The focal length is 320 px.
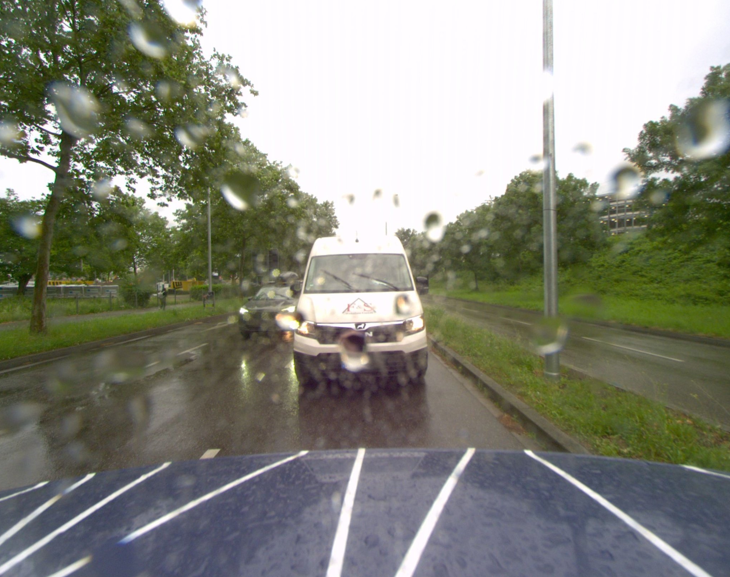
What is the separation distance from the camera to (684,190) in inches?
402

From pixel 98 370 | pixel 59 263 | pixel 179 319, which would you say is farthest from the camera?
pixel 59 263

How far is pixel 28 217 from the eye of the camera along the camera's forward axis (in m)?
22.7

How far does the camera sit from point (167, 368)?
6876mm

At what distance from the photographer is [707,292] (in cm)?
1672

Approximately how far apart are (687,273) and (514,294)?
12050mm

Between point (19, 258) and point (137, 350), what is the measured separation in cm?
2525

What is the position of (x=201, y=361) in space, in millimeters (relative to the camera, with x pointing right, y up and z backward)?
(-3724, -1675, -7359)

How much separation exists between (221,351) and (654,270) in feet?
91.7

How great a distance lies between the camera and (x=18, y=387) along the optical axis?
5767 millimetres

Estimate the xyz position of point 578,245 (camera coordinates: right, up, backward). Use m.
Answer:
(13.33, 2.65, -20.40)

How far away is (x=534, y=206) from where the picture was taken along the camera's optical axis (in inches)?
908

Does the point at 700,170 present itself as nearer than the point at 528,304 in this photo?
Yes

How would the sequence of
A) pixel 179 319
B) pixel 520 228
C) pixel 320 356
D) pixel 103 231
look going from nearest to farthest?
pixel 320 356 → pixel 103 231 → pixel 179 319 → pixel 520 228

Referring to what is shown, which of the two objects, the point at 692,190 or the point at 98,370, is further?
the point at 692,190

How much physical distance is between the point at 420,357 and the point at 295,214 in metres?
20.9

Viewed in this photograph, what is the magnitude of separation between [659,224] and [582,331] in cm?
515

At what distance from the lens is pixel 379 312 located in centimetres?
472

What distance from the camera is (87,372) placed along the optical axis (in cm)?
662

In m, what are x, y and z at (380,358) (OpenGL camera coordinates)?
(0.19, -0.92, -4.26)

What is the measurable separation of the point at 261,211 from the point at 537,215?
20722 mm

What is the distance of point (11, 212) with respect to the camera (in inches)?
874

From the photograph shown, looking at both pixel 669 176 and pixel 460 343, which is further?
pixel 669 176
